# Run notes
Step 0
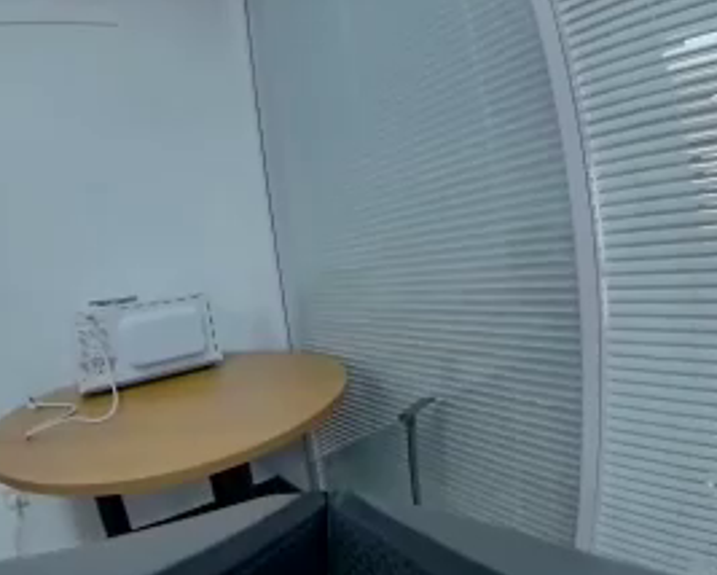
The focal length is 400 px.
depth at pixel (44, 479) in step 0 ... 52 cm.
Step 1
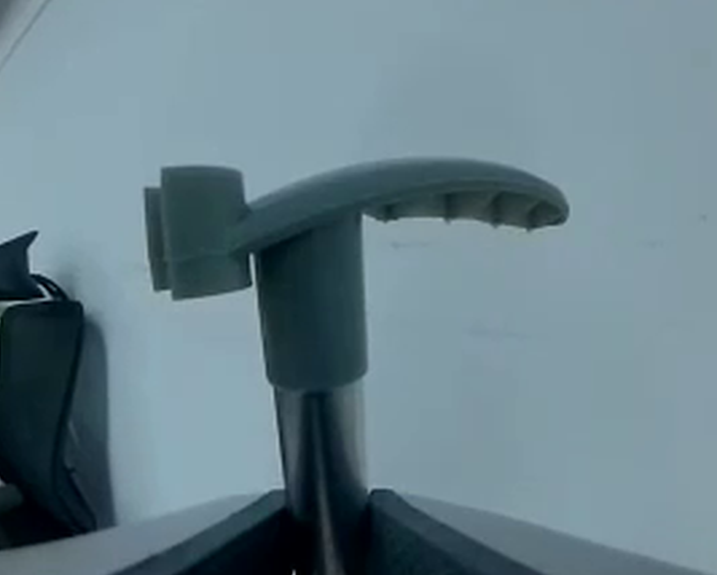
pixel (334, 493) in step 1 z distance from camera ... 8 cm.
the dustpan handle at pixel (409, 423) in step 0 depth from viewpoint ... 94 cm.
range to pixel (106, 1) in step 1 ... 84 cm.
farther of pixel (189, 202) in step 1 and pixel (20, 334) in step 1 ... Pixel (20, 334) in step 1.
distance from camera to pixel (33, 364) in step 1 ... 83 cm.
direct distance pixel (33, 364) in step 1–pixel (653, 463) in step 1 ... 121 cm.
